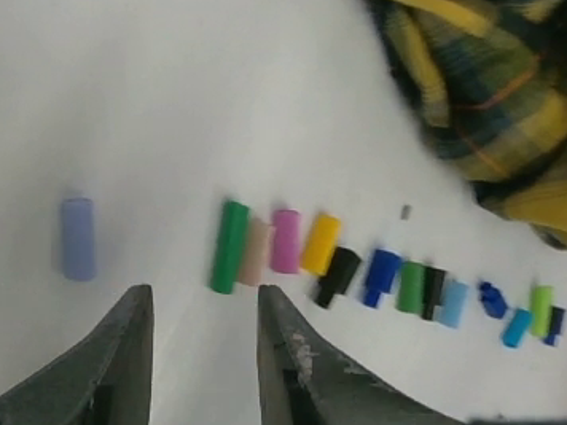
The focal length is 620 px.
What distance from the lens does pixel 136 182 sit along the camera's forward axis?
0.248m

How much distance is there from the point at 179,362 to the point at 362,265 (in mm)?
130

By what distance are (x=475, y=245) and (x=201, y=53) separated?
0.264 metres

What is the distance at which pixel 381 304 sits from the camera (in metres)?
0.378

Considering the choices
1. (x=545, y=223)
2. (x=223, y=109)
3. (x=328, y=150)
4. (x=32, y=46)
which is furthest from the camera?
(x=545, y=223)

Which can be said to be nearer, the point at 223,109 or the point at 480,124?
the point at 223,109

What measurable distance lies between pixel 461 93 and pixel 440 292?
0.428 feet

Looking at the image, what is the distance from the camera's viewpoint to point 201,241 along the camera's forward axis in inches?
10.85

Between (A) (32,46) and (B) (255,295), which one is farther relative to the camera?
(B) (255,295)

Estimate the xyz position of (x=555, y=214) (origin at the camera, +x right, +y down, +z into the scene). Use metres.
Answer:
(0.153, 0.001, 0.371)

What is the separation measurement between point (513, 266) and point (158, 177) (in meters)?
0.329

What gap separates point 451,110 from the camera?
0.349 meters

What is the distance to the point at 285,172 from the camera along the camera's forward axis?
0.308 metres

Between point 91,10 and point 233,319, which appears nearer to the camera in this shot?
point 91,10

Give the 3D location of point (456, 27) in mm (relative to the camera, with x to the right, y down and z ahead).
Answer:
(82, -88, 307)

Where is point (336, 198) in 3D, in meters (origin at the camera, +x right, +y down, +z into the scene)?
(0.028, -0.008, 0.337)

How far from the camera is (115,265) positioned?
0.808ft

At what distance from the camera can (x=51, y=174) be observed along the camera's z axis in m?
0.222

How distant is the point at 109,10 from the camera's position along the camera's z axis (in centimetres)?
23.1

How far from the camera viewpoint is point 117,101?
23.8cm

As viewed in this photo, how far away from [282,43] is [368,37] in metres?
0.064

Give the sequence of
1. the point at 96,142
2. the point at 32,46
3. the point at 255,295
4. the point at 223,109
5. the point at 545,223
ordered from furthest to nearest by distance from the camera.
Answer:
the point at 545,223 → the point at 255,295 → the point at 223,109 → the point at 96,142 → the point at 32,46

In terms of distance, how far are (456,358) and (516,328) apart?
7.4 centimetres
